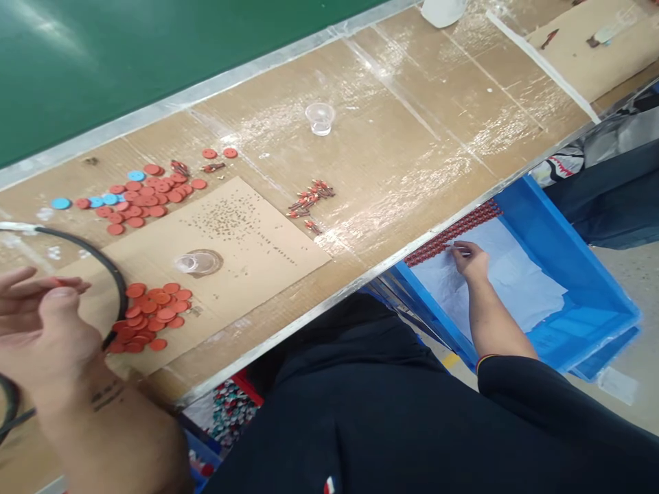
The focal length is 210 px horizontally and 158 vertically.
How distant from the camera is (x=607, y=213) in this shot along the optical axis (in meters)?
0.450

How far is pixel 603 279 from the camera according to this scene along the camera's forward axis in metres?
0.447

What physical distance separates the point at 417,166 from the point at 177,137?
1.103 feet

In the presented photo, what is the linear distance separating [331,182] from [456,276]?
45.3 centimetres

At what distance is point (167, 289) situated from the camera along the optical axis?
0.290m

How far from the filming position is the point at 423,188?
31.6 centimetres

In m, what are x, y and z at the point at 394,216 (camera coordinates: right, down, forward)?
(0.098, -0.060, 0.310)

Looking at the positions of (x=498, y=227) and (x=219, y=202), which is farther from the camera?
(x=498, y=227)

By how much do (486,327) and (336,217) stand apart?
364 millimetres

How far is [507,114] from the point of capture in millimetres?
333

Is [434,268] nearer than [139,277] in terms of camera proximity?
No

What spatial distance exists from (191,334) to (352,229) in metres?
0.273

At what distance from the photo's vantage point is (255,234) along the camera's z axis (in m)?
0.300

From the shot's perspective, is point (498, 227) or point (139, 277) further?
point (498, 227)

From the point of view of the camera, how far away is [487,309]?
1.220 ft

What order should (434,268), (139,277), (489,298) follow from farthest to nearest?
(434,268) → (489,298) → (139,277)

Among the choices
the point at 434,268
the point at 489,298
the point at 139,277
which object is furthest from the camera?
the point at 434,268

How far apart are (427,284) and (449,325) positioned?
0.146 metres

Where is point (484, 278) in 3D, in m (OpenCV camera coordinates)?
(0.336, 0.092, 0.430)

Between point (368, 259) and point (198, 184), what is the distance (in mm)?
263

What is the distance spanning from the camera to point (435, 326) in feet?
1.358

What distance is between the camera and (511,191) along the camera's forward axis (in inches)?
19.08

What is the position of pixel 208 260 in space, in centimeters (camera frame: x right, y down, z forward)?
(-15.1, 2.3, 29.1)
